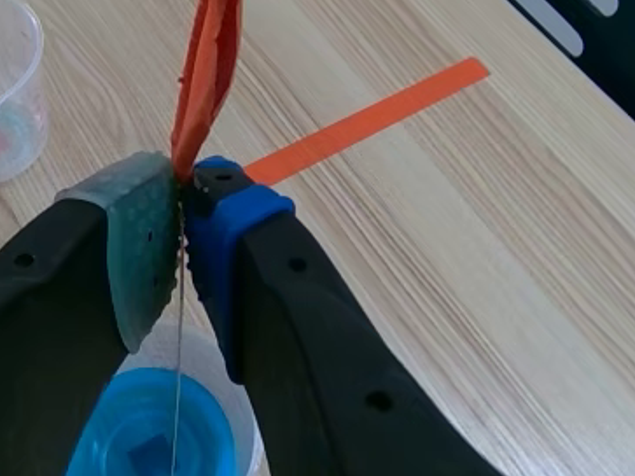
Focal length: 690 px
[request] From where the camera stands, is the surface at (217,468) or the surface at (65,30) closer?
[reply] In this photo, of the surface at (217,468) and the surface at (65,30), the one closer to the camera is the surface at (217,468).
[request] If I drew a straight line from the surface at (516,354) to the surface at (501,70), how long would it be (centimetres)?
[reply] The vector from the surface at (516,354) to the surface at (501,70) has a length of 21.0 cm.
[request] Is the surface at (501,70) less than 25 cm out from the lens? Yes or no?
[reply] no
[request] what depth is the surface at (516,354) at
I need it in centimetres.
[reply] The camera depth at the surface at (516,354) is 40.6 cm.
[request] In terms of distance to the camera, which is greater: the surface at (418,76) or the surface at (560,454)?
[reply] Of the surface at (418,76) and the surface at (560,454), the one sitting further away is the surface at (418,76).
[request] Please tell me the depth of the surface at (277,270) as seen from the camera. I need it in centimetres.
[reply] In camera coordinates, the surface at (277,270) has a depth of 8.9 cm.
